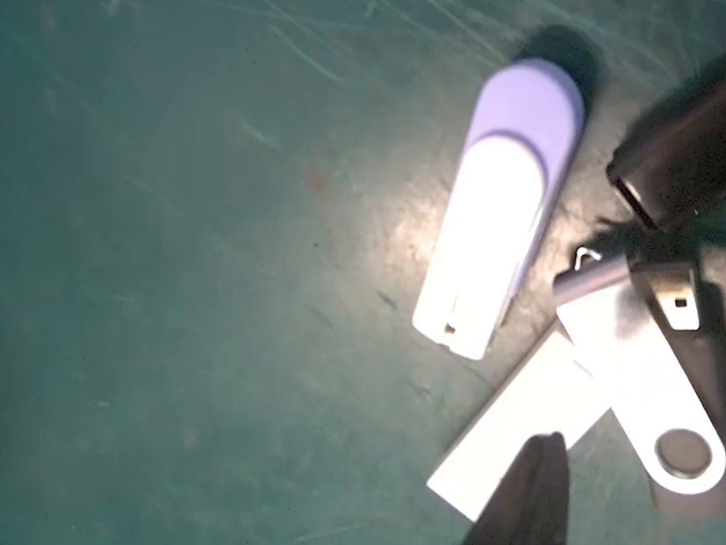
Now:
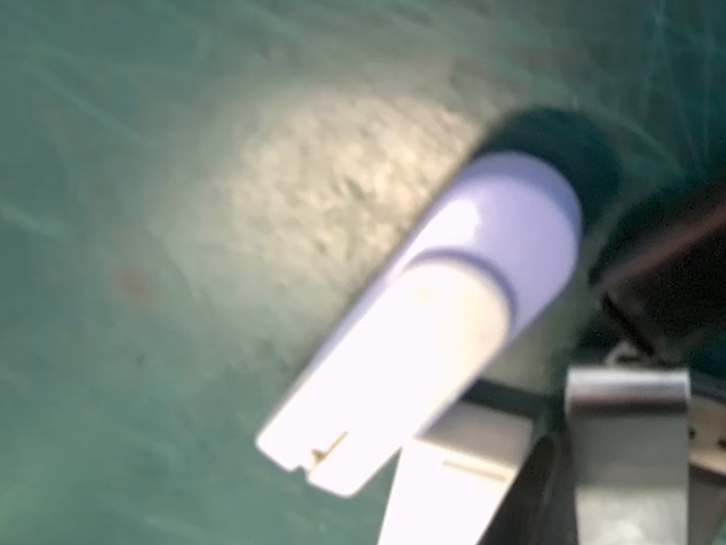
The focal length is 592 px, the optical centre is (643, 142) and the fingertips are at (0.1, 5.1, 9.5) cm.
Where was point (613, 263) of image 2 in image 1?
[624, 153]
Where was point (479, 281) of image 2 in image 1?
[520, 150]
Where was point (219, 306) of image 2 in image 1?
[368, 199]
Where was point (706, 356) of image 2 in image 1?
[711, 240]
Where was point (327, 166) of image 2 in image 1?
[442, 89]
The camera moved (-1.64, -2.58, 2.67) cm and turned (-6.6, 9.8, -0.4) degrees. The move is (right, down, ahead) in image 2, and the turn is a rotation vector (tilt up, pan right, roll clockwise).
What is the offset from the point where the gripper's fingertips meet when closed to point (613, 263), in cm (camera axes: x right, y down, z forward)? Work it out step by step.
Match in image 1: (624, 153)
Lens distortion: small
Without the rotation = (624, 153) rotated by (6.6, -9.8, 0.4) degrees = (521, 83)
Parallax in y = 83 - 263 = -180 px
Pixels from centre = 83 - 142 = -59 px
Depth = (focal length × move down - pixels from centre × move ahead) / parallax = (592 × (-2.58) - (-59) × 2.67) / (-180) = (-1527.36 - (-157.53)) / (-180) = -1369.83 / (-180) = 7.6 cm
Right of the camera ≈ -0.4 cm
Down from the camera ≈ 1.4 cm
From the fingertips = (right, down, depth) - fingertips = (-0.4, 1.4, 7.6) - (0.1, 5.1, 9.5) = (-0.5, -3.7, -1.9) cm
Between the fingers? no
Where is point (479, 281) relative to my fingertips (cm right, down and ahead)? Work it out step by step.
Match in image 1: (520, 150)
Lens distortion: small
Without the rotation = (520, 150) rotated by (6.6, -9.8, 0.4) degrees = (408, 79)
Parallax in y = 79 - 281 = -202 px
Pixels from centre = 79 - 142 = -63 px
Depth = (focal length × move down - pixels from centre × move ahead) / parallax = (592 × (-2.58) - (-63) × 2.67) / (-202) = (-1527.36 - (-168.21)) / (-202) = -1359.15 / (-202) = 6.7 cm
Right of the camera = (x - centre x) × depth / focal length = (479 - 643) × 6.7 / 592 = -1.9 cm
Down from the camera = (y - centre y) × depth / focal length = (281 - 142) × 6.7 / 592 = 1.6 cm
From the fingertips = (right, down, depth) - fingertips = (-1.9, 1.6, 6.7) - (0.1, 5.1, 9.5) = (-2.0, -3.5, -2.8) cm
Between the fingers? no
